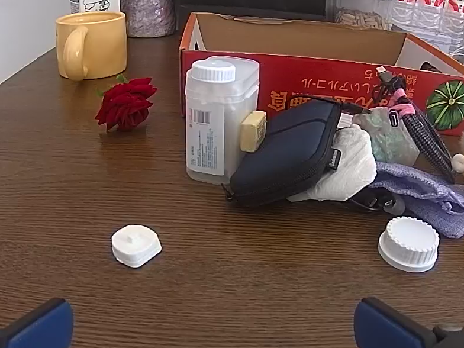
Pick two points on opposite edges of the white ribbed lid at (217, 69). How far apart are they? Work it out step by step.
True span ≈ 2.9 cm
Edges: (190, 69), (235, 69)
Span in the image = 235 − 190 = 45 px
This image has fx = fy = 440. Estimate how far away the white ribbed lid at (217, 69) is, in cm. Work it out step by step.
Depth = focal length × true span / span in the image = 440 × 2.9 / 45 = 28.4 cm
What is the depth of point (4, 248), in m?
0.261
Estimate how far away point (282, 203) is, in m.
0.317
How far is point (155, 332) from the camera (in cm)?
21.5
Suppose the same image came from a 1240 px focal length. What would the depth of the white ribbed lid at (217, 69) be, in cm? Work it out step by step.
Depth = focal length × true span / span in the image = 1240 × 2.9 / 45 = 79.9 cm
